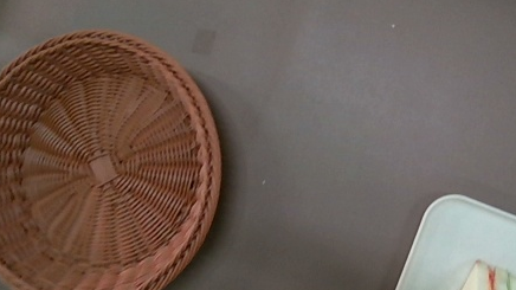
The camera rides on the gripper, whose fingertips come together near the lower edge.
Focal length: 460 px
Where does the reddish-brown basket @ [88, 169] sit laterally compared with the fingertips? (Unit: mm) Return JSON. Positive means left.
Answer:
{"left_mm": 250}
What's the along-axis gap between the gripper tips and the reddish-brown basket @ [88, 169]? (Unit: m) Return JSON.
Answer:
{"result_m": 0.351}
